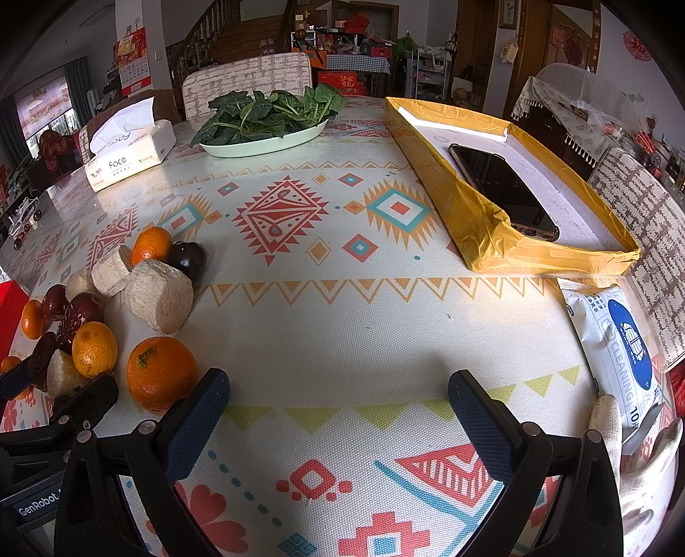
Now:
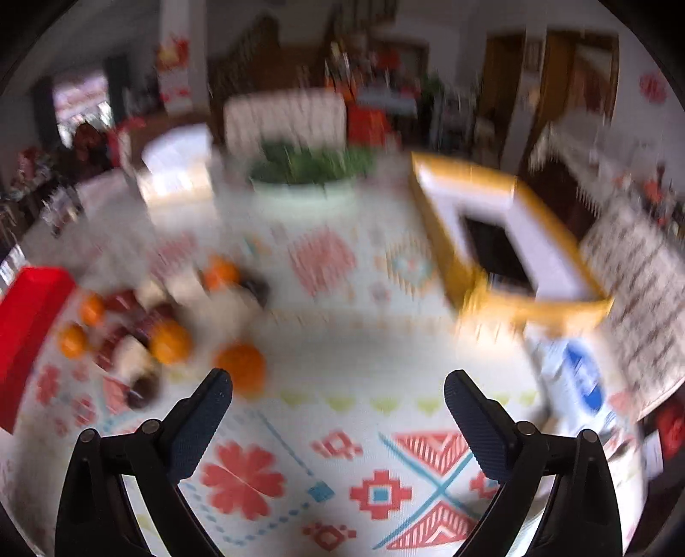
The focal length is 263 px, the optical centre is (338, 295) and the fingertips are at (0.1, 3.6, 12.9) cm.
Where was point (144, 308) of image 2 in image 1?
[67, 307]
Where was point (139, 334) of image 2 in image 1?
[63, 340]
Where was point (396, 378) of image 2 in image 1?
[394, 371]
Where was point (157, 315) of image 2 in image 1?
[77, 314]
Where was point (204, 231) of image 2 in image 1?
[146, 205]
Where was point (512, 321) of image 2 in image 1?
[538, 272]
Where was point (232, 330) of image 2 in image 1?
[153, 318]
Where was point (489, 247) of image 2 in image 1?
[493, 185]
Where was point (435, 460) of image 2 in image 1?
[461, 488]
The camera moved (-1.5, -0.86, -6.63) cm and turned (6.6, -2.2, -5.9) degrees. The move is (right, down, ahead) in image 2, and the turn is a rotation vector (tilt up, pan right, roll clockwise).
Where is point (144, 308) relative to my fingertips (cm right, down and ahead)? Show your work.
Same point in image 1: (67, 307)
Lens distortion: too large to triangulate
Estimated depth ≈ 17.7 cm
Right of the camera ≈ -16.4 cm
Down from the camera ≈ 1.1 cm
From the fingertips = (right, down, depth) − fingertips = (-16.4, 1.1, 17.7) − (0.1, 3.6, 12.9) = (-16.5, -2.5, 4.8) cm
Between the fingers? no
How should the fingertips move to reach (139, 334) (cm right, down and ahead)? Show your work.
Same point in image 1: (63, 340)
Lens distortion: too large to triangulate
Estimated depth ≈ 16.7 cm
Right of the camera ≈ -16.1 cm
Down from the camera ≈ 3.1 cm
From the fingertips = (right, down, depth) − fingertips = (-16.1, 3.1, 16.7) − (0.1, 3.6, 12.9) = (-16.2, -0.5, 3.8) cm
Between the fingers? no
